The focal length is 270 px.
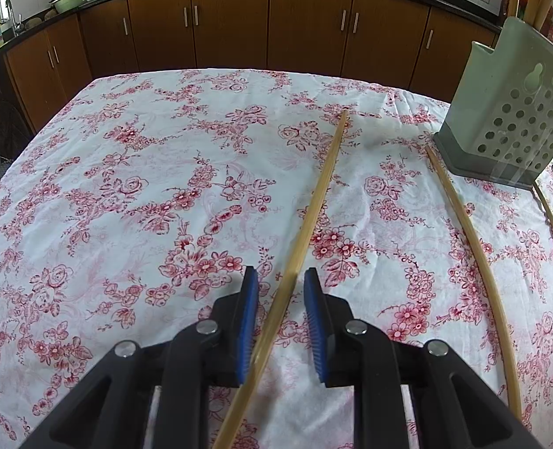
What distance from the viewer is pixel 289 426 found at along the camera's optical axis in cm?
8.8

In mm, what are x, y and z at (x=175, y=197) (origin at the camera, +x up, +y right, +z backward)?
(16, -62, -156)

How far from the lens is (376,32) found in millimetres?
937

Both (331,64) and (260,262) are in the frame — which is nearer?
(260,262)

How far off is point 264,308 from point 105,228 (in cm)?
10.6

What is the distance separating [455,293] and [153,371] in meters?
0.15

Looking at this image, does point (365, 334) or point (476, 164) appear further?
point (476, 164)

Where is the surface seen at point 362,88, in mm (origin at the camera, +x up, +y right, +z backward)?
(148, 95, -258)

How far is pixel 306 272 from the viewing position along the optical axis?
0.389 ft

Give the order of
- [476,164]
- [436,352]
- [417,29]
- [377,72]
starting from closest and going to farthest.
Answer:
1. [436,352]
2. [476,164]
3. [417,29]
4. [377,72]

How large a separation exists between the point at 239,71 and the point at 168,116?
0.11 metres

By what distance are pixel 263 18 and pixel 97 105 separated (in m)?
1.08

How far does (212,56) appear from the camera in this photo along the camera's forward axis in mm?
1133

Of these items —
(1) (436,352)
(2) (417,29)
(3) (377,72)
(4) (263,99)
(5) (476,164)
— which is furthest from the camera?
(3) (377,72)

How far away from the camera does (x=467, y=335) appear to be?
10.9 cm

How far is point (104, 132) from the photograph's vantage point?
0.649 feet

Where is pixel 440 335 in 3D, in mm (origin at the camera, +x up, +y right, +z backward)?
(-58, 83, -111)

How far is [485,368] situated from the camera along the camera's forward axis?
0.10 m

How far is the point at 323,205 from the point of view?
158 millimetres

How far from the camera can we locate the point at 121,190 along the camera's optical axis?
0.517ft

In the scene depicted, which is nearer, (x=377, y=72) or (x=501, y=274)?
(x=501, y=274)

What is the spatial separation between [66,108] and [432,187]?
0.40 meters

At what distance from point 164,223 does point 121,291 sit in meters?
0.05
